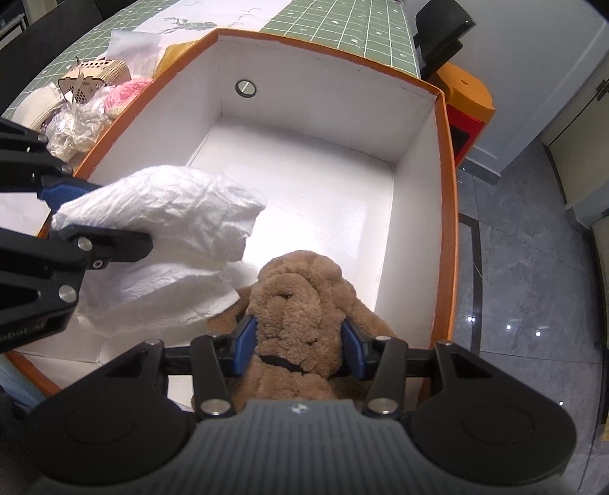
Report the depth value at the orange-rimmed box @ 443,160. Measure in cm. ~17.3 cm.
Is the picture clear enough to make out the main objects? Yes, the main objects are well lit and easy to make out.
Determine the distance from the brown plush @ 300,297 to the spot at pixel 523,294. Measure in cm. ~156.0 cm.
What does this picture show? It shows two black robot-style grippers over an open white box with an orange rim, one with a brown plush toy and the other with a crumpled white tissue or cloth.
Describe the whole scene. A black gripper holds a fuzzy brown plush toy at an open box with a white inside and an orange rim, while another black gripper on the left is at a crumpled white tissue or cloth. The box sits on a table with a green gridded covering, with some small items and crumpled wrapping beside it. Grey floor tiles and a white wall can be seen on the right.
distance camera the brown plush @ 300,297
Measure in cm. ~14.1 cm.
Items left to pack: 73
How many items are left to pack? 73 items
